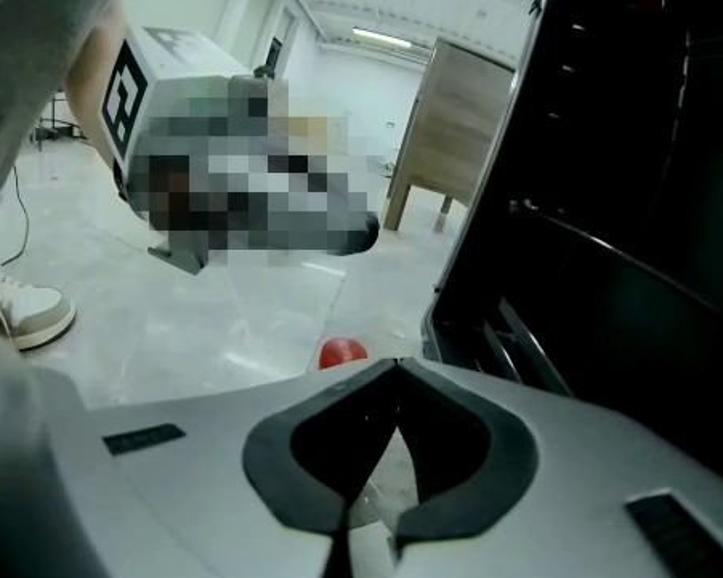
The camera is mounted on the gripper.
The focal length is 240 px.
> How far is the point at (271,64) from me, looking through this camera?
3.17 meters
> Determine the distance from the point at (271,64) to the point at (383,29).
2.14 meters
> Need depth of the point at (504,53) from the camera.
2.53 meters
> For this image, determine the depth of the point at (334,42).
3.52 meters
> Camera distance of the point at (319,66)?
3.84 meters
